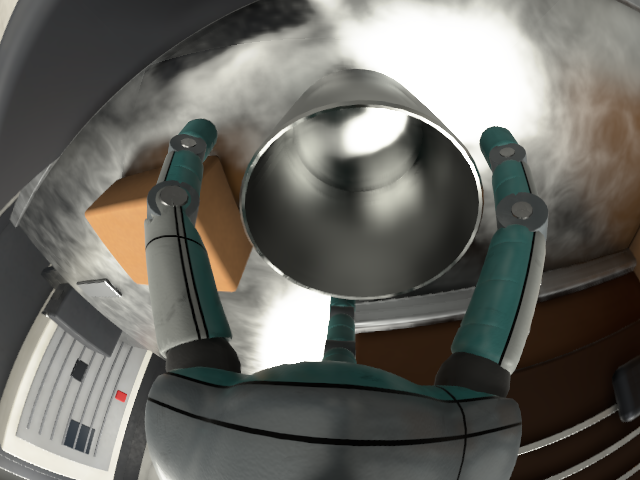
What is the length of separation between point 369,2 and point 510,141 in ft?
0.44

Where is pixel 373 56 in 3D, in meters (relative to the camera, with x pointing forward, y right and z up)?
(0.148, 0.038, 0.131)

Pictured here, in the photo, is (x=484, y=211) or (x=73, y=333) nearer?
(x=484, y=211)

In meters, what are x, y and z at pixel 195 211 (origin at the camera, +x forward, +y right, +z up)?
(0.072, -0.038, 0.009)

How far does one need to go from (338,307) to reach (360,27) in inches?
7.71

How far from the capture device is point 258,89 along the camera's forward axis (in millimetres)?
173

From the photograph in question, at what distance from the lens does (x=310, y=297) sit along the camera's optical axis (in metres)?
0.36

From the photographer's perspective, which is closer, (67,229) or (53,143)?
(53,143)

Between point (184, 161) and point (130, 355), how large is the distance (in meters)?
2.16

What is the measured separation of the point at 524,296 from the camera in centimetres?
4.6

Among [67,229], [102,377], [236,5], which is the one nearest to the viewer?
[236,5]

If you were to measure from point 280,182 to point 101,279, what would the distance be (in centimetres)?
54.5

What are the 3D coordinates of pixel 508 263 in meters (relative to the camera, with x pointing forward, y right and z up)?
(0.053, 0.048, -0.006)

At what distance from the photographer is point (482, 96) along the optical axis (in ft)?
0.50

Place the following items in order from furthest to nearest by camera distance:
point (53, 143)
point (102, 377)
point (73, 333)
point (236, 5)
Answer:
1. point (102, 377)
2. point (73, 333)
3. point (53, 143)
4. point (236, 5)

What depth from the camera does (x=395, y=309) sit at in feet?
1.05

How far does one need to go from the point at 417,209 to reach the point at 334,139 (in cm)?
8.6

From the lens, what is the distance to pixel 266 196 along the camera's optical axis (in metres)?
0.14

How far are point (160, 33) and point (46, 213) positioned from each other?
0.52m

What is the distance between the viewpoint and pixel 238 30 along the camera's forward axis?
13.9cm

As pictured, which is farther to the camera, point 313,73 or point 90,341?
point 90,341

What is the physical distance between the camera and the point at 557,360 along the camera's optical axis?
0.593 ft

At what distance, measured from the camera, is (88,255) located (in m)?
0.38
